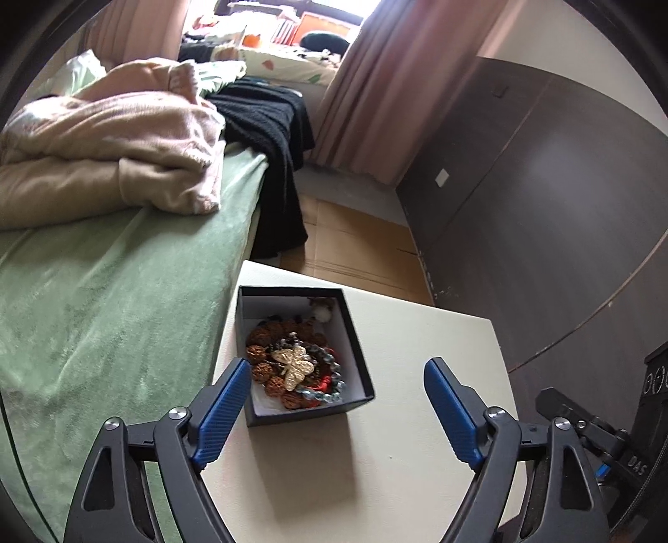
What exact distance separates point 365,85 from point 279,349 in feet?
4.647

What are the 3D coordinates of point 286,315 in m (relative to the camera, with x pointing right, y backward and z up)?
(-0.049, -0.249, -0.025)

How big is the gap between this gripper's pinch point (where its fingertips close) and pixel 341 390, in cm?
10.4

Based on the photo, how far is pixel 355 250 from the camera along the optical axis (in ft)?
3.609

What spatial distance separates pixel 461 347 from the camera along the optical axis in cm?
35.0

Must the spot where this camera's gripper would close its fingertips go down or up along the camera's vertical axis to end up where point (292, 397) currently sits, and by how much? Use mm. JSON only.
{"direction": "down", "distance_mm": 55}

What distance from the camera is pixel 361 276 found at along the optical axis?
1.013 meters

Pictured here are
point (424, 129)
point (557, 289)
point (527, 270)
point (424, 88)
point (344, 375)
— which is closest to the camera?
point (344, 375)

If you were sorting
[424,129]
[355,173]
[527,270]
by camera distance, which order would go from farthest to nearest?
[355,173], [424,129], [527,270]

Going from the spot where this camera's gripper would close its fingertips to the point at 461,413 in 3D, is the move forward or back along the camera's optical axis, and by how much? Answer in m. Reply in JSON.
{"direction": "back", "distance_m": 0.059}

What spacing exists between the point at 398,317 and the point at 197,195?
32.5 cm

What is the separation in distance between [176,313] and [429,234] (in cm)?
120.6

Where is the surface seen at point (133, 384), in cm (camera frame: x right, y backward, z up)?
(-18.3, -16.7, -8.5)

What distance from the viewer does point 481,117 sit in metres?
0.888

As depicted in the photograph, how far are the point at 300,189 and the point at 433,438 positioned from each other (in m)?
1.260

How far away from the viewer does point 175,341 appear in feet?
0.697

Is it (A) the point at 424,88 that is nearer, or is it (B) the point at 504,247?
(B) the point at 504,247

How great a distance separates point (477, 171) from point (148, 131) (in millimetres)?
1159

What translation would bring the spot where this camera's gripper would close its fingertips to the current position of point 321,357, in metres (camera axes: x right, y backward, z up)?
(-0.013, -0.103, -0.027)

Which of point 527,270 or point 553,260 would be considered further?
point 527,270

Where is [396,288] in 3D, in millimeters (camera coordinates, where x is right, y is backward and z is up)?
(250, -1046, 6)

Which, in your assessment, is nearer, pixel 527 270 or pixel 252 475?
pixel 252 475

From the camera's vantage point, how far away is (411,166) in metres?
1.474

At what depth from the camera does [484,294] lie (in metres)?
0.819

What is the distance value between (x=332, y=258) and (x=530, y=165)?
2.844 ft

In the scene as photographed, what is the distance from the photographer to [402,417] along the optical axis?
9.95 inches

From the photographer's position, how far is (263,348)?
210 millimetres
